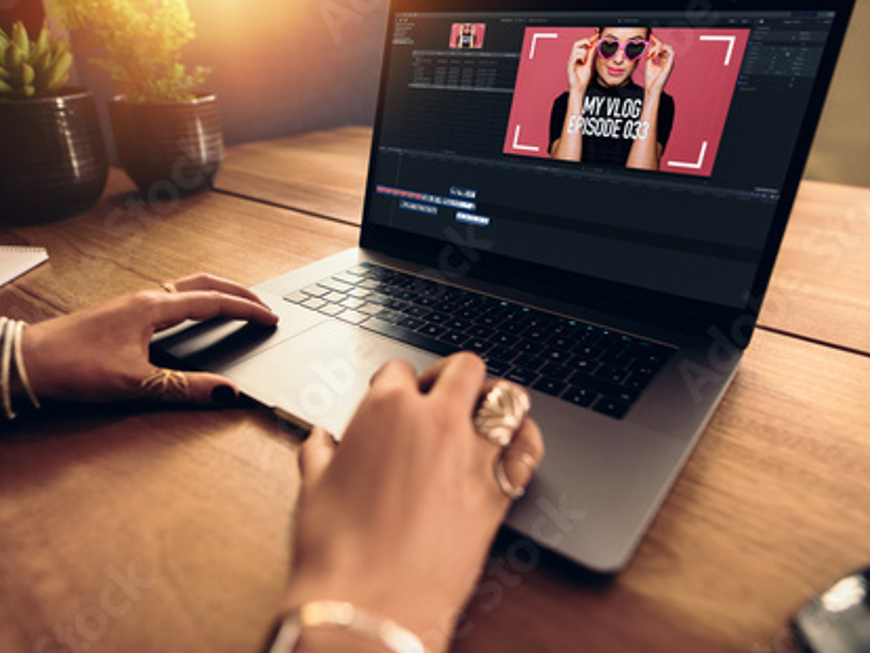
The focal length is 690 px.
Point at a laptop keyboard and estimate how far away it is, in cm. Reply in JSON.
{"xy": [494, 334], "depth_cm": 43.0}
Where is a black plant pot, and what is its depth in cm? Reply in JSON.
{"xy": [30, 154], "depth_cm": 61.0}
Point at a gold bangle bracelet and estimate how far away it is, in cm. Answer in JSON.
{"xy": [354, 624], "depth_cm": 24.7}
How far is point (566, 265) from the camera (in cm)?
47.8
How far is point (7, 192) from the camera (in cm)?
62.3
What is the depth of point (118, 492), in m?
0.324
